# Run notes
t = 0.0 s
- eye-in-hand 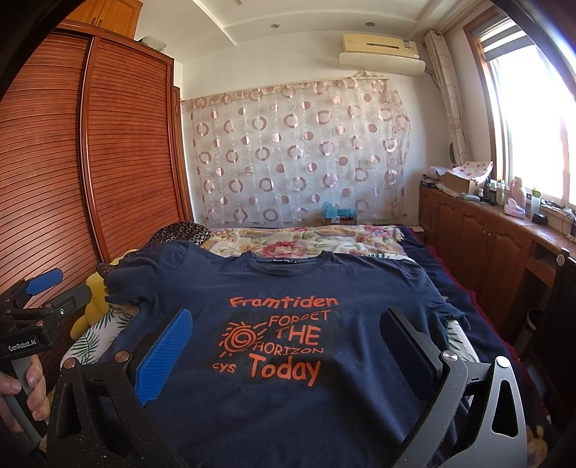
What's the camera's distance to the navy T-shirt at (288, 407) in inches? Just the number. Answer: 7.4
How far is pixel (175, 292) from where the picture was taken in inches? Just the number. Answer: 15.6
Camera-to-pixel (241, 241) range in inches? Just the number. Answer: 54.6
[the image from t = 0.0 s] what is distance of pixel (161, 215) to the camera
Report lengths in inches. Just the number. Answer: 45.3
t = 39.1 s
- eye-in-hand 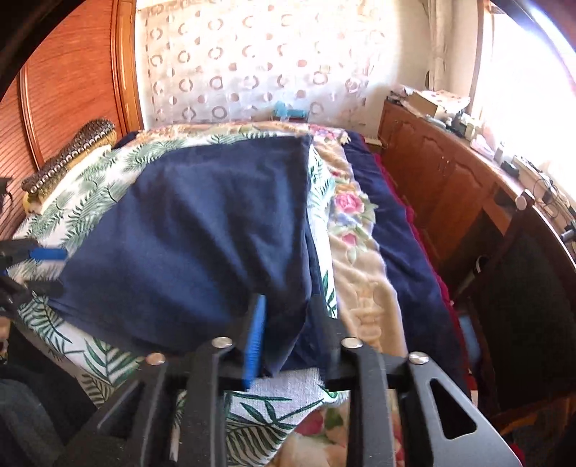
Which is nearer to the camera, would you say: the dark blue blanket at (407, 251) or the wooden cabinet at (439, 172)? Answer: dark blue blanket
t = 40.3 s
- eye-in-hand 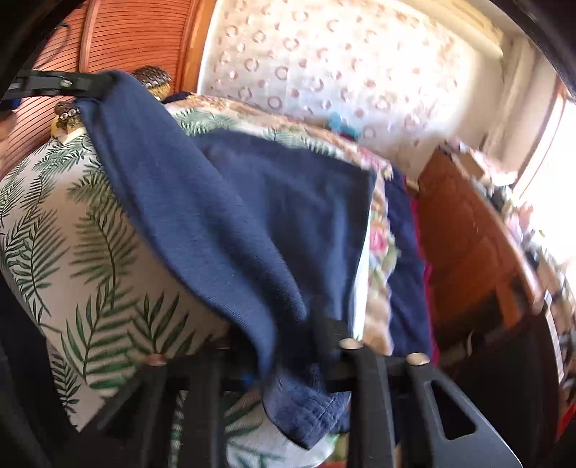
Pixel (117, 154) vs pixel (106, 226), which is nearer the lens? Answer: pixel (117, 154)
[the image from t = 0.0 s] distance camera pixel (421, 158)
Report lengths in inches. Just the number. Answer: 71.7
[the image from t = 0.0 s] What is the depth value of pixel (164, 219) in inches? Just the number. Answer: 46.5
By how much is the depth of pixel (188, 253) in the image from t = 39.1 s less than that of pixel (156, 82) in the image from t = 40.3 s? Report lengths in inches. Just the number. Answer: 6.5
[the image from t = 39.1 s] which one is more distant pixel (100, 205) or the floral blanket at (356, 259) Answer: floral blanket at (356, 259)
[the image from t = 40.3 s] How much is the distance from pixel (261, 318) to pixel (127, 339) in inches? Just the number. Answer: 4.6
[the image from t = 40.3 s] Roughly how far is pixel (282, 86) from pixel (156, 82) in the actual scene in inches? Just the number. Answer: 66.7
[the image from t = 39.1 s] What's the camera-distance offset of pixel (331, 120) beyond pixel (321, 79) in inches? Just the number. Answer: 10.4
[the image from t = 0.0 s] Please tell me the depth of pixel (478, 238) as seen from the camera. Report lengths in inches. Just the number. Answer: 42.5
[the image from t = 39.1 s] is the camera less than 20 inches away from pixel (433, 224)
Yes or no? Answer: No.
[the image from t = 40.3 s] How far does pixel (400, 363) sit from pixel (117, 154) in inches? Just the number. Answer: 5.1
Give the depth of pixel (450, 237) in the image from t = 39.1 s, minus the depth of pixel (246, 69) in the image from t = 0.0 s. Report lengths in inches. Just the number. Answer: -29.0
